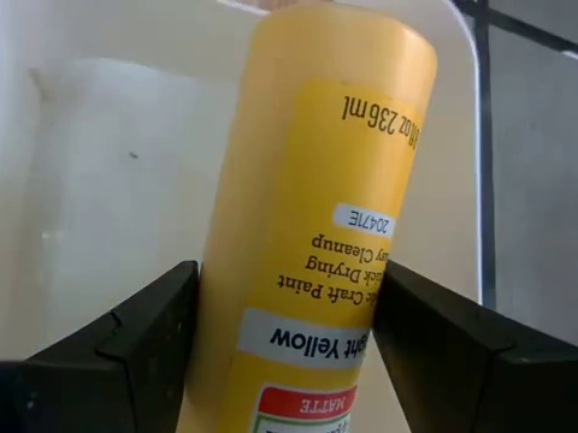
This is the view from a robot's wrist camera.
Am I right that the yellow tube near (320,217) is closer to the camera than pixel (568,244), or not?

Yes.

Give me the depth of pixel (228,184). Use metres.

0.090 m.

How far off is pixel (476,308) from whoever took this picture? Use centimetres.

7.8 cm.

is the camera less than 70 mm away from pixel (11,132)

No.

